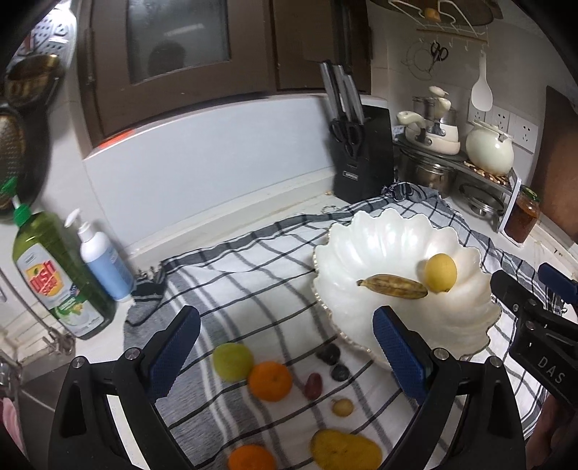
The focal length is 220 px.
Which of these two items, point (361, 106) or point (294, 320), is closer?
point (294, 320)

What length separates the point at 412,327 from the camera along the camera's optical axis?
0.26 metres

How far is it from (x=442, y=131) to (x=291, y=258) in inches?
20.44

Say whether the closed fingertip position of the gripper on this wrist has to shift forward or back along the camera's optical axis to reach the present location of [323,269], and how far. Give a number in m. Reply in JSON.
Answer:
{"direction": "forward", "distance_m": 0.162}

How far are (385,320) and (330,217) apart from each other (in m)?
0.38

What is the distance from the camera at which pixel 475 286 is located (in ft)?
0.81

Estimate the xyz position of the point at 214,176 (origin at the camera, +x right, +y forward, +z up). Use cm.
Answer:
(-13.5, 39.1, 13.0)

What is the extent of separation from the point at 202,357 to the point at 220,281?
0.443ft

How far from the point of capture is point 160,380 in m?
0.06

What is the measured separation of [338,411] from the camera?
0.18 metres

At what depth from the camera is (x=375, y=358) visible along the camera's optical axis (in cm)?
18.1

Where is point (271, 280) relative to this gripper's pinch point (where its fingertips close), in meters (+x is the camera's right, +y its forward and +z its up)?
(-0.023, 0.219, -0.019)

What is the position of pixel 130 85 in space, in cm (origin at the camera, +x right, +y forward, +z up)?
(-27.1, 23.7, 27.8)

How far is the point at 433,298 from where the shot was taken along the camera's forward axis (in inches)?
11.11

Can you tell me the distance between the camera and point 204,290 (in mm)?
341

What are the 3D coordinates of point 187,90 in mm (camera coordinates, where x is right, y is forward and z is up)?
(-177, 296, 276)

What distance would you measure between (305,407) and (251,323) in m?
0.14

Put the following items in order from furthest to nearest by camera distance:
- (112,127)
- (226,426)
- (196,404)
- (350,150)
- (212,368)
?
(350,150) > (112,127) > (212,368) > (196,404) > (226,426)

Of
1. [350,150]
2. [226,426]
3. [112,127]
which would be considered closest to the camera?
[226,426]

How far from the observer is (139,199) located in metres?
0.32

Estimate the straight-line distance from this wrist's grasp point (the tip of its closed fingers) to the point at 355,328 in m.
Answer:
0.17

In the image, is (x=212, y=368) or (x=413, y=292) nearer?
(x=212, y=368)

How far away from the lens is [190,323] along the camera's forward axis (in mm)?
96

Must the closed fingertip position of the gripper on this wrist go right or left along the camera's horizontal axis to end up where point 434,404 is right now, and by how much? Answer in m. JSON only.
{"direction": "right", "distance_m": 0.043}

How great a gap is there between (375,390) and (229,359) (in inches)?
6.74

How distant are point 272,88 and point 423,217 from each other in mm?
415

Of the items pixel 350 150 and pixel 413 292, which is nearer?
pixel 413 292
